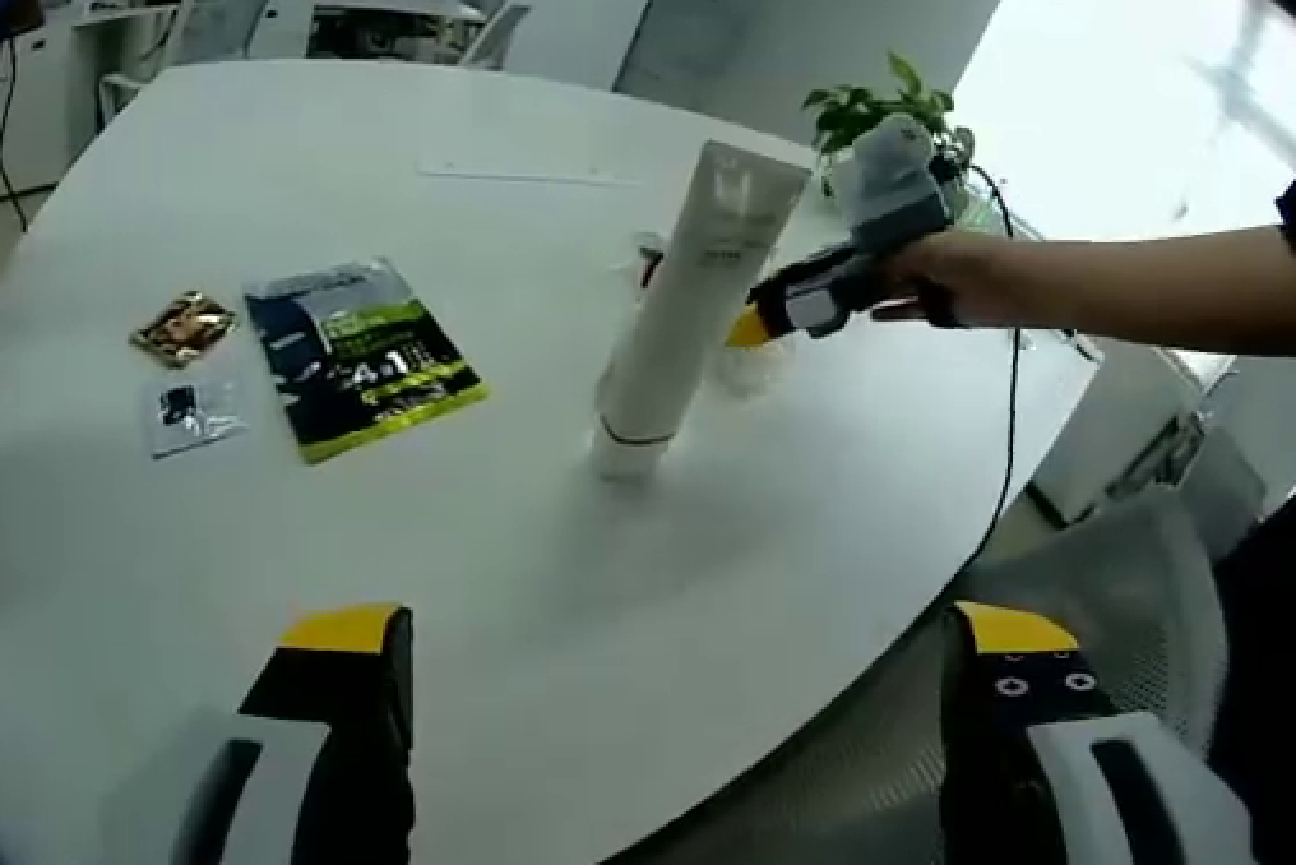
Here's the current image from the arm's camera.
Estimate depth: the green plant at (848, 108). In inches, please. Approximately 39.5 inches.
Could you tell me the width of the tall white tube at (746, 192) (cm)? About 4.1 centimetres.
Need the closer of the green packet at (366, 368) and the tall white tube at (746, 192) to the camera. It looks like the tall white tube is nearer.
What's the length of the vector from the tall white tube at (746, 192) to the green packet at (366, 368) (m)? That's roughly 0.234 metres.
